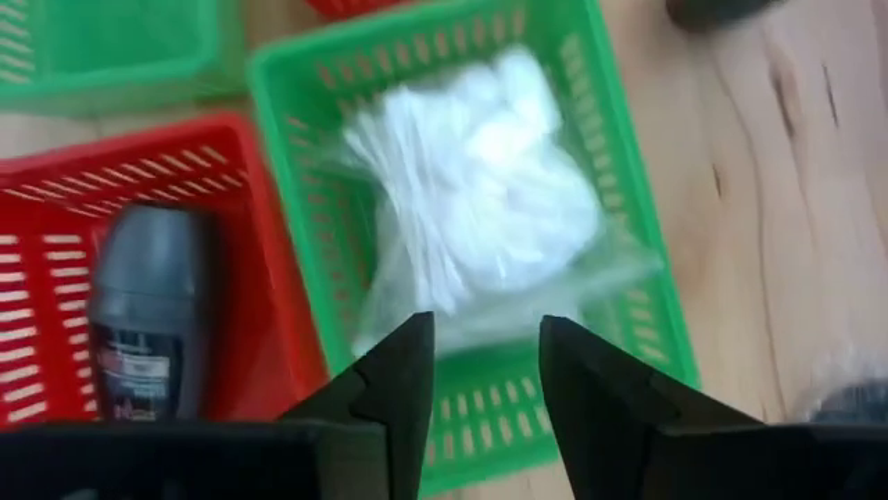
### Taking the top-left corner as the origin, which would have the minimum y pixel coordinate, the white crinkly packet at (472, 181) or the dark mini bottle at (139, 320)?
The white crinkly packet

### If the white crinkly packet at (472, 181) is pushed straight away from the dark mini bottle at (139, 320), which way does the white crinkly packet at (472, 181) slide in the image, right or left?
Right

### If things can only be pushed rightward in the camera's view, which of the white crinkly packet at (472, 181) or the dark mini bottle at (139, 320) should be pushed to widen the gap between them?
The white crinkly packet

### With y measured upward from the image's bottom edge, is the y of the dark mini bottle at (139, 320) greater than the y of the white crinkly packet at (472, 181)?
No

